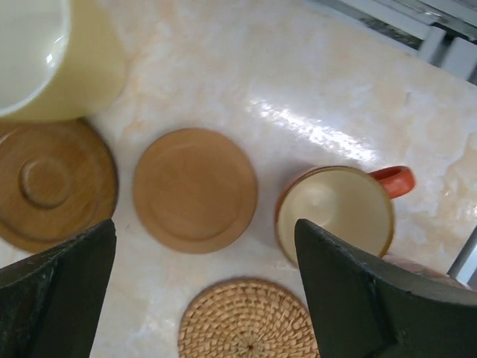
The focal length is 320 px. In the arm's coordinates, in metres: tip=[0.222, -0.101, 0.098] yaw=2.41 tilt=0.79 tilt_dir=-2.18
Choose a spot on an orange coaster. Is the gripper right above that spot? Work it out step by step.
Orange coaster: at (194, 175)
Where the gripper would land: (220, 200)
Error right in the picture ≈ -0.020 m
Error up in the picture ≈ 0.017 m
Picture right, in the arm's axes = (cos(yaw), sin(yaw)) = (cos(2.41), sin(2.41)) = (-0.744, 0.668)
Picture up, in the arm's axes = (-sin(yaw), cos(yaw)) = (-0.668, -0.744)
Move = error right · picture right + error up · picture up = -0.020 · (-0.744, 0.668) + 0.017 · (-0.668, -0.744) = (0.004, -0.026) m
New position = tip + move = (0.222, -0.101) + (0.004, -0.026) = (0.226, -0.127) m
Length of the move = √(0.004² + (-0.026)²) = 0.026 m
Lined up (within 0.02 m)? 0.026 ≥ 0.02, so no
